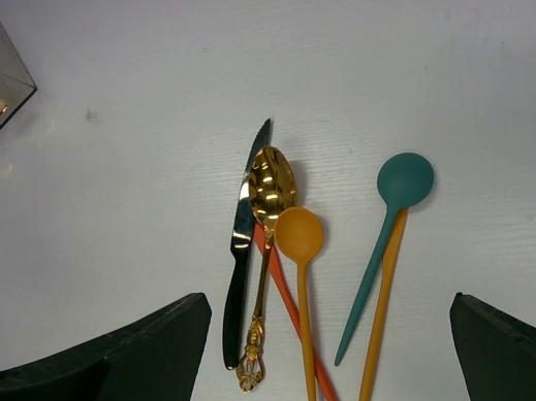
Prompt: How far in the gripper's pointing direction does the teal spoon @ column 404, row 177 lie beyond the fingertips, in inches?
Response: Approximately 6.1 in

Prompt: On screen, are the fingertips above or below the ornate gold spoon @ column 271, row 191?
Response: Below

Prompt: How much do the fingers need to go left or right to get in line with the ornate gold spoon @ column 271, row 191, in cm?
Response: Left 4.5 cm

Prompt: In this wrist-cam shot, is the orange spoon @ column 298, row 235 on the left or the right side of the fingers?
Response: Left

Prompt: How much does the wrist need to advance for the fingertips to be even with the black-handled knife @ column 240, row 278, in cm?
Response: Approximately 12.4 cm

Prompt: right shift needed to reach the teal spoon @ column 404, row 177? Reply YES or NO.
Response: YES

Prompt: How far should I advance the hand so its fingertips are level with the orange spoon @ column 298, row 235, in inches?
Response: Approximately 5.4 in

